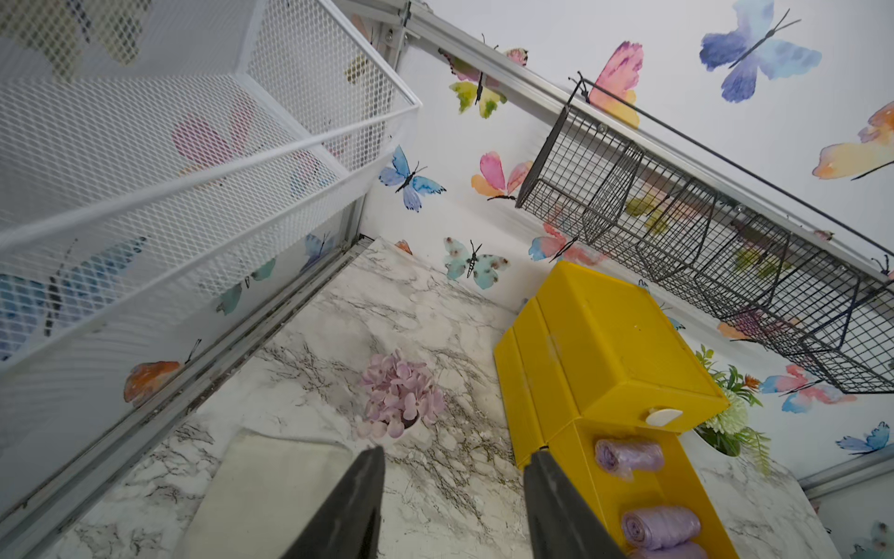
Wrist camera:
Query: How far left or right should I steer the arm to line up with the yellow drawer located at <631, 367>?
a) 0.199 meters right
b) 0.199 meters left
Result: a)
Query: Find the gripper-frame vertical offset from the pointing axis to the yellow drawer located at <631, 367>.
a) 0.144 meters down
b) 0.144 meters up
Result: a)
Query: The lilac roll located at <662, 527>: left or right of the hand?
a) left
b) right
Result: b)
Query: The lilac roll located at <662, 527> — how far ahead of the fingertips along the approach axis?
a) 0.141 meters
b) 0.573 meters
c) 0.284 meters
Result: a)
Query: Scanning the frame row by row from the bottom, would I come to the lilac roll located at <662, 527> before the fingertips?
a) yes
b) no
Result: a)
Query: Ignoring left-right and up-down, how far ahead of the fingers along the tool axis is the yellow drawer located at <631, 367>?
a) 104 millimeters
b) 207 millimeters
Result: b)
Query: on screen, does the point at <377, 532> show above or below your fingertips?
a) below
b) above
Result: a)
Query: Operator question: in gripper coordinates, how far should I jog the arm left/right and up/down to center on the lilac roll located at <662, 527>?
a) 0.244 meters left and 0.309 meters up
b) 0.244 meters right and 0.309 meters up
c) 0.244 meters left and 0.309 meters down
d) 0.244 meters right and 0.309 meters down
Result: d)
